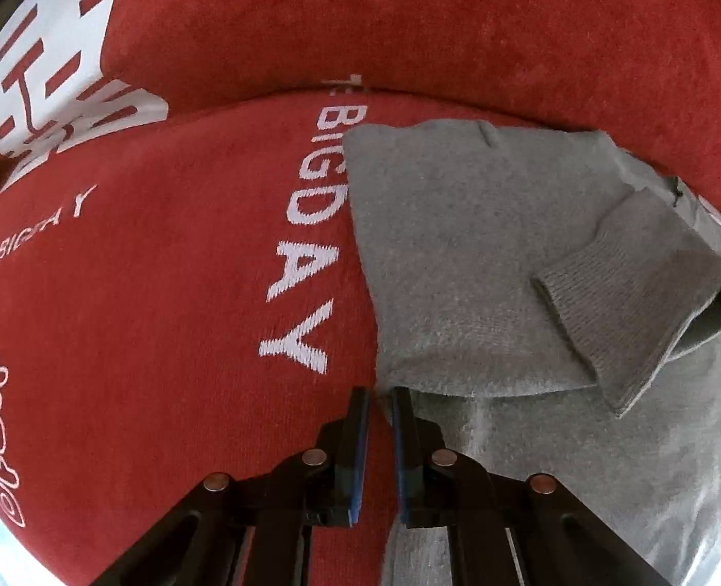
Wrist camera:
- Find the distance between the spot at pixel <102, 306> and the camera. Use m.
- 0.18 metres
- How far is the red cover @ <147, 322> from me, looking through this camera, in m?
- 0.17 metres
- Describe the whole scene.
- A grey piece of clothing lies partly folded on a red cloth printed with white lettering. Two dark gripper jaws reach in from the bottom of the view, with their tips close to a folded edge of the grey fabric.
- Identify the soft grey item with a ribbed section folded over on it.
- It is a grey garment, partly folded.
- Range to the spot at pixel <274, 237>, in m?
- 0.19 metres
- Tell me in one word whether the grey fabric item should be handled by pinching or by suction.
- Pinching
